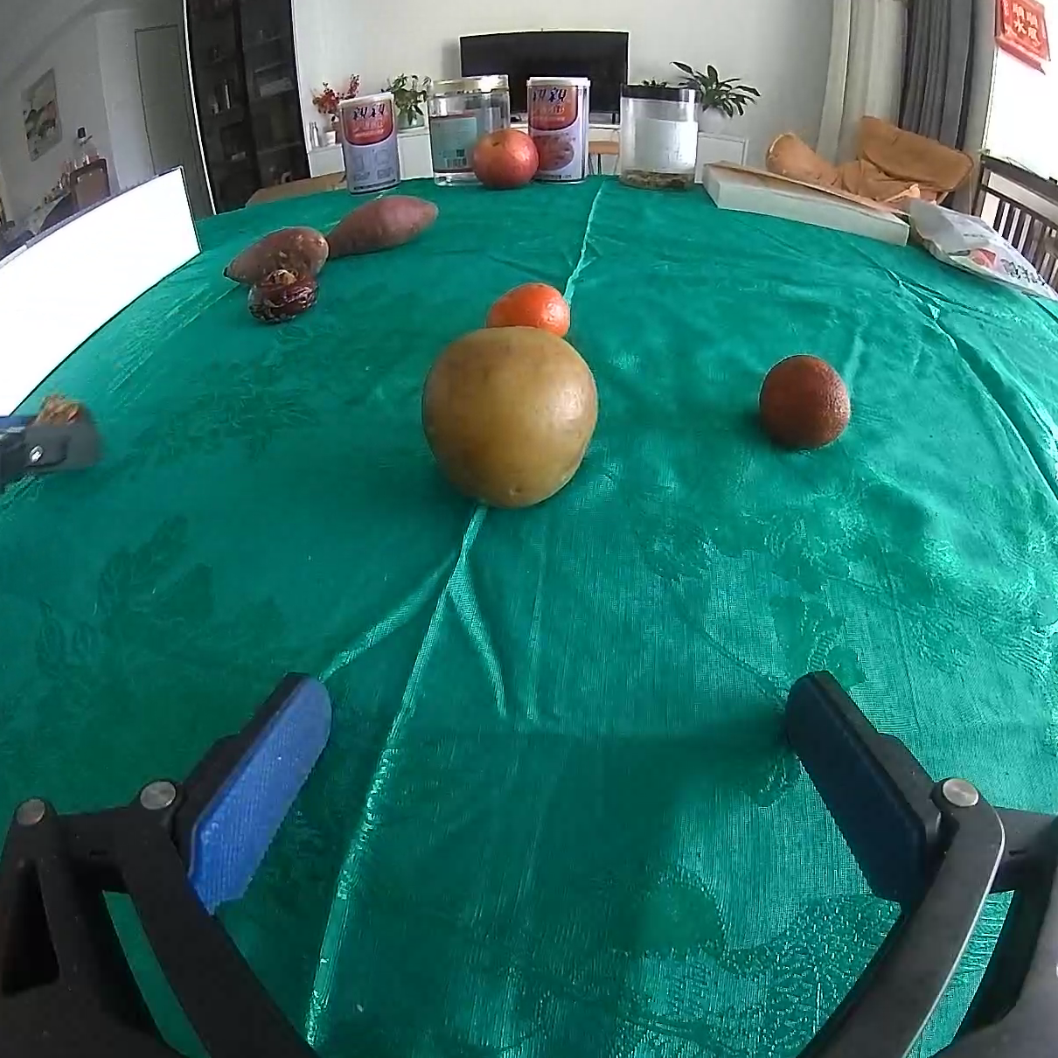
Q1. distance from the tangerine @ (531, 308) to the flat box @ (800, 201)?
A1. 38.2 cm.

Q2. How wide should I open the fingers to get around the large yellow-green fruit @ (509, 414)?
A2. 4.3 cm.

Q3. For the large yellow-green fruit @ (509, 414) and the flat box, whose distance to the camera is larger?
A3. The flat box.

Q4. Estimate the true distance between the small reddish-brown fruit @ (803, 400) and the red-orange fruit @ (504, 156).
A4. 42.7 cm.

